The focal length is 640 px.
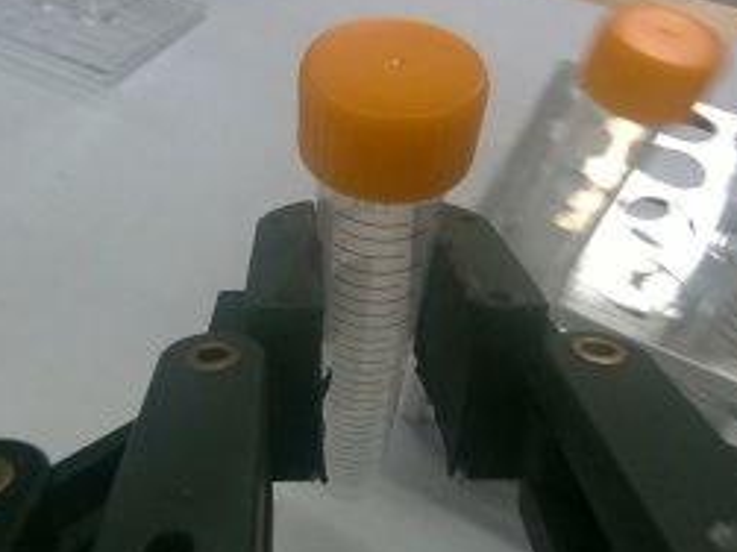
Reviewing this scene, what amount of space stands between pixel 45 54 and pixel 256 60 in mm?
106

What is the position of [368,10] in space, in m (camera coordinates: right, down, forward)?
(0.000, -0.154, 0.367)

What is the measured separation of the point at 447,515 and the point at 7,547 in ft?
0.494

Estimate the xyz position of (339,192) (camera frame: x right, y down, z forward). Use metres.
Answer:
(-0.003, -0.009, 0.065)

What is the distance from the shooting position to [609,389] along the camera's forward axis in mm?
66

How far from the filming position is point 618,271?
14.7 cm

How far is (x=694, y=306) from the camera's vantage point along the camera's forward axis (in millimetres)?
143

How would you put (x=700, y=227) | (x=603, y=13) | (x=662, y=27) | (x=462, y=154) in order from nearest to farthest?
(x=462, y=154)
(x=662, y=27)
(x=700, y=227)
(x=603, y=13)

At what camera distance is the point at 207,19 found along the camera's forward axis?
344 millimetres

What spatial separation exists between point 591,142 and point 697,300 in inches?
1.95

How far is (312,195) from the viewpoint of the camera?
26.0 centimetres

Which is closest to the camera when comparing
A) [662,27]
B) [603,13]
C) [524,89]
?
[662,27]

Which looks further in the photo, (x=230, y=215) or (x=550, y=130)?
(x=230, y=215)

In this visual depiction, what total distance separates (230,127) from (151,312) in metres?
0.106

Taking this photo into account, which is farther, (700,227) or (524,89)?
(524,89)

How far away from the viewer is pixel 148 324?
0.210 meters

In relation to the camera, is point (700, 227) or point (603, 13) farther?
point (603, 13)

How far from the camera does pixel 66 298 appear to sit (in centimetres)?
21.3

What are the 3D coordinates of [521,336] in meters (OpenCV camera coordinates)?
(0.017, 0.007, 0.075)

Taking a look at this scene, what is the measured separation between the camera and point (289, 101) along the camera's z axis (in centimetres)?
30.1

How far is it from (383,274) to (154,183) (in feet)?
0.669

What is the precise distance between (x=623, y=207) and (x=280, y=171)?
14.9 cm

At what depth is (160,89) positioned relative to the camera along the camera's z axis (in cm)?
29.8
